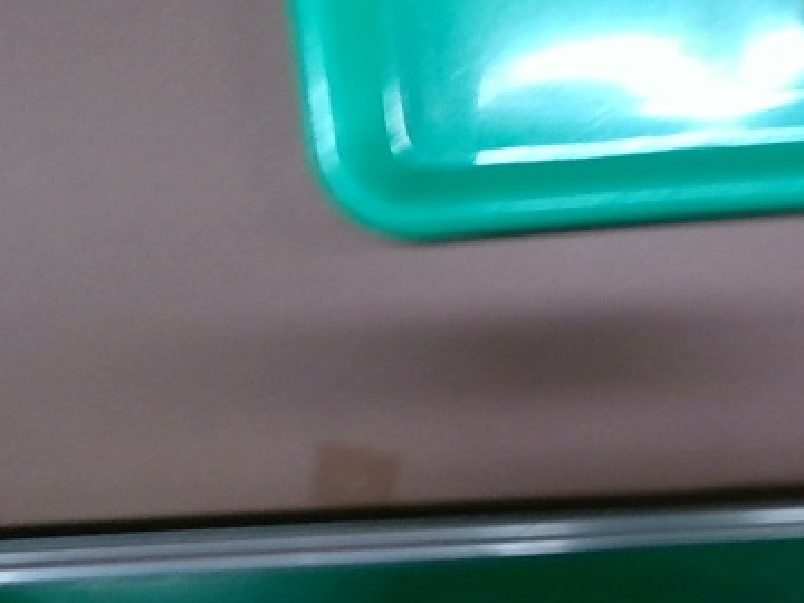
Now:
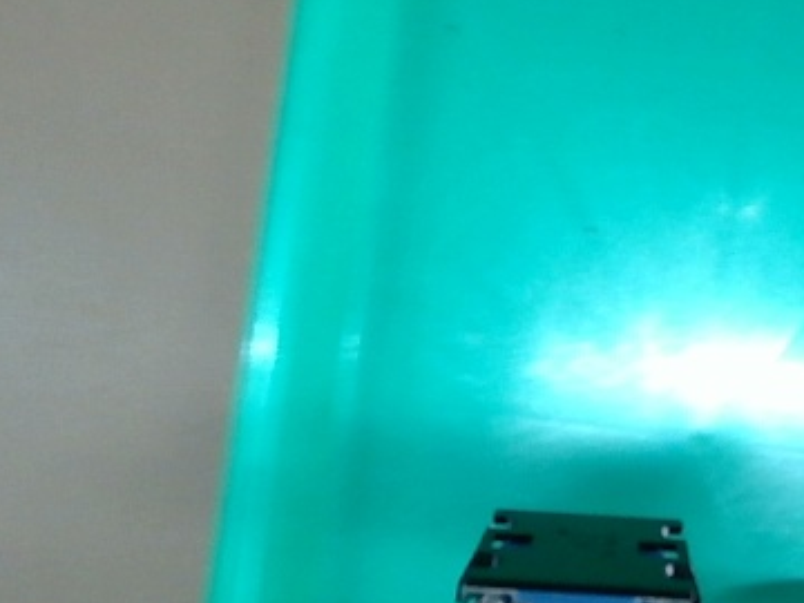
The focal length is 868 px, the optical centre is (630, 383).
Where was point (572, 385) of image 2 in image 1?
out of view
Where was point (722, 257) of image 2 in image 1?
out of view
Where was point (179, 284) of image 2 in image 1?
out of view
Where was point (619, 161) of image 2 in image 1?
out of view
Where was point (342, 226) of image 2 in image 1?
out of view
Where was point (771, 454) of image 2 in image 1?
out of view
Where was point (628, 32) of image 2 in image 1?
out of view
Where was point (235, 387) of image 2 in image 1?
out of view
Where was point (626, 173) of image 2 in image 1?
out of view
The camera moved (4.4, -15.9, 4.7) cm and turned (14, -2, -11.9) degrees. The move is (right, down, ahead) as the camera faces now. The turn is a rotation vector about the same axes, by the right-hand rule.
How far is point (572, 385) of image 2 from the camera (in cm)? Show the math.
Same point in image 1: out of view, so can't triangulate
Depth ≈ 25.4 cm
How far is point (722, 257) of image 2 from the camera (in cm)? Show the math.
Same point in image 1: out of view, so can't triangulate
Depth ≈ 25.4 cm
